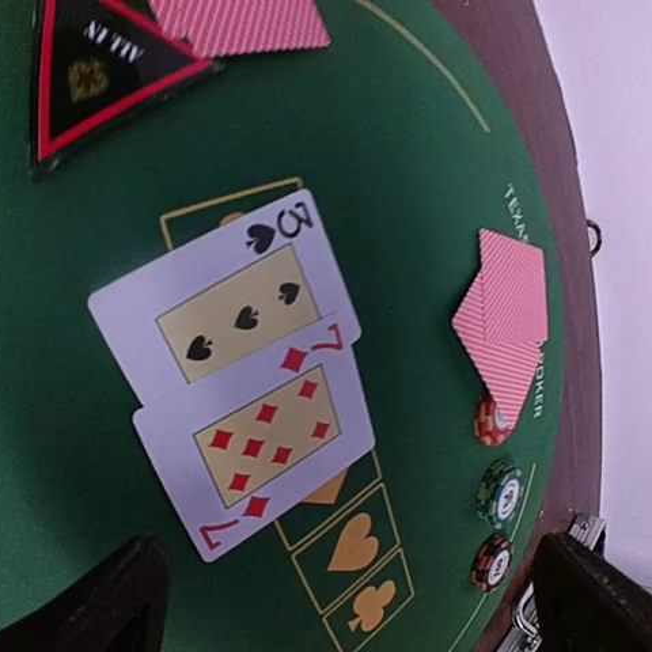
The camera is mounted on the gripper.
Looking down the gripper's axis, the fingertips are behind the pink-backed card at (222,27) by 90 millimetres.
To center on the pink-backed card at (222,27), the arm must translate left.
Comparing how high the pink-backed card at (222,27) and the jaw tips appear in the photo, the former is higher.
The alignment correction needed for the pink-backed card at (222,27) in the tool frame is 42 millimetres to the left and 124 millimetres up.
